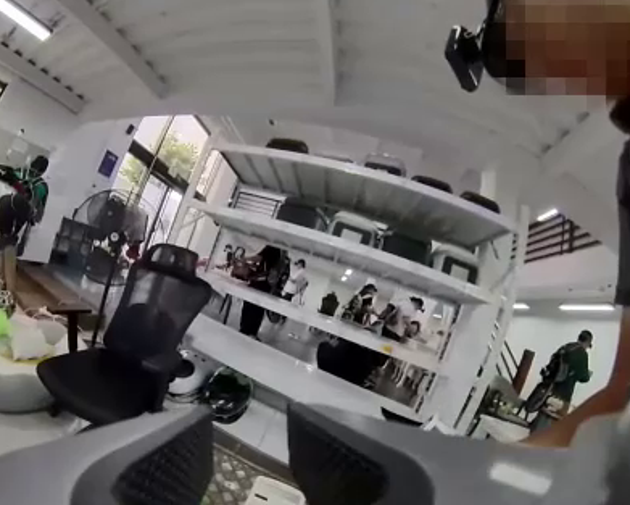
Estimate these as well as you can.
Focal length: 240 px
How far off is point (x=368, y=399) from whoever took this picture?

143.8 centimeters

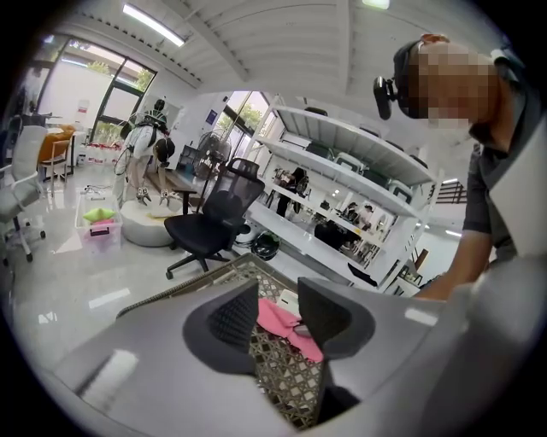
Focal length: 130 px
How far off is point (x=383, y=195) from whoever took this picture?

93.3 centimeters

